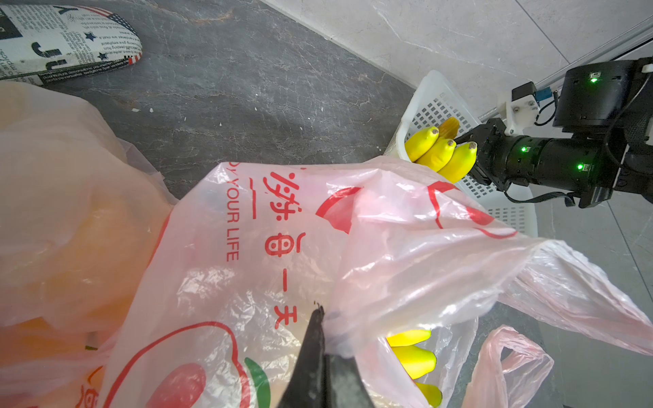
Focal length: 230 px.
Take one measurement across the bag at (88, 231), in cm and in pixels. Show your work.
True size ≈ 16.3 cm
Edges: (88, 102), (88, 372)
Apparent size = 372 - 102 = 270 px
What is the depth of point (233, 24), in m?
0.36
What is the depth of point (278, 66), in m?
0.38
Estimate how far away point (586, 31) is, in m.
0.53
